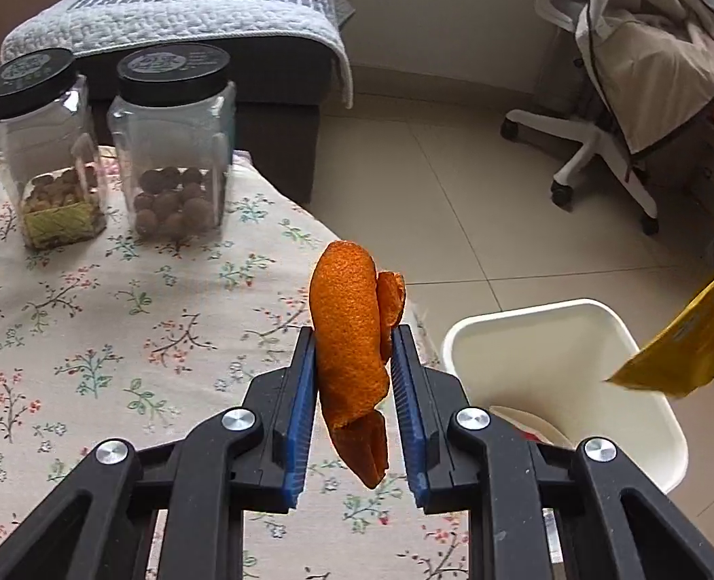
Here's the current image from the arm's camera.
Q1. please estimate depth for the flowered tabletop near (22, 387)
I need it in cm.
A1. approx. 23.9cm

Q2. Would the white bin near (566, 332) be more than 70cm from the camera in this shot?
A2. no

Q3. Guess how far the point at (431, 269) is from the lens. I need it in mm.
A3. approx. 772mm

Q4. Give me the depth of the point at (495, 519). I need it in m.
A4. approx. 0.056m

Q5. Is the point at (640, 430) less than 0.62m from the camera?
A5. yes

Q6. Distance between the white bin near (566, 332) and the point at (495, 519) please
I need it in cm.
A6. approx. 41.0cm

